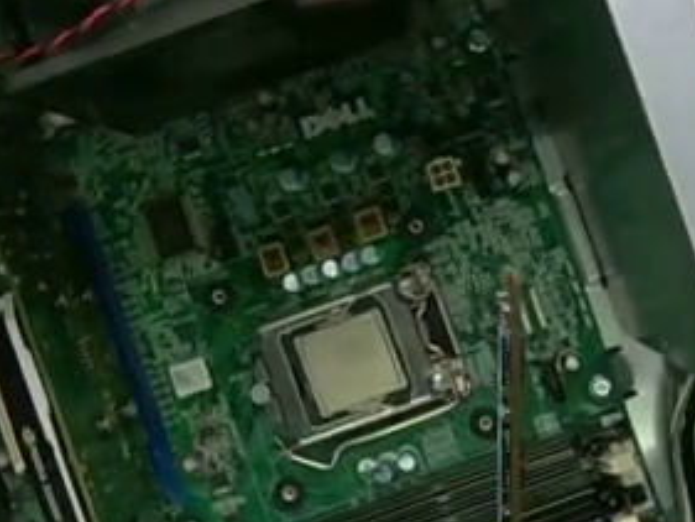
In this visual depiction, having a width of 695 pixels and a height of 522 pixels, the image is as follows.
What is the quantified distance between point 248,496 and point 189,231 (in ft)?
0.32

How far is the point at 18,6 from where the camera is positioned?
0.720 ft

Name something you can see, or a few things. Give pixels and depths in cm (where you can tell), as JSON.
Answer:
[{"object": "ram", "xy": [510, 416]}, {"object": "board", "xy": [228, 238], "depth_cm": 35.7}, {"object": "chip", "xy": [347, 357], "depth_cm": 35.0}]

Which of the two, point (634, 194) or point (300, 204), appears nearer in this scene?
point (634, 194)

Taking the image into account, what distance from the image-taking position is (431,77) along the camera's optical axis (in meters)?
0.35

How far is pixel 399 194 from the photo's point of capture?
0.35 metres

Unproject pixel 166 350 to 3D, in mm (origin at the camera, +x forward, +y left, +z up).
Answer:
(362, 64, -32)

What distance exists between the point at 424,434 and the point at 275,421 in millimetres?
54

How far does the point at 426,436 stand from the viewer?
35.4 cm

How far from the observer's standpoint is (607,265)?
34.5 cm

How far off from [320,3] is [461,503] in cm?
18.4

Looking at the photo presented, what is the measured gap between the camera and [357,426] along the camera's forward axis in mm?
353

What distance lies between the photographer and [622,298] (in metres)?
0.34

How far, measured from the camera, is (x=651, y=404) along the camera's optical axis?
355 mm

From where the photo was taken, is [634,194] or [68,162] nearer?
[634,194]

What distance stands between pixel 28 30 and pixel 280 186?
0.15 meters

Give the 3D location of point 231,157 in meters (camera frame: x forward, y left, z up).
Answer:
(0.358, 0.041, 0.038)

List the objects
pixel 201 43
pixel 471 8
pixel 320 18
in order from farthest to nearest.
pixel 471 8 > pixel 320 18 > pixel 201 43
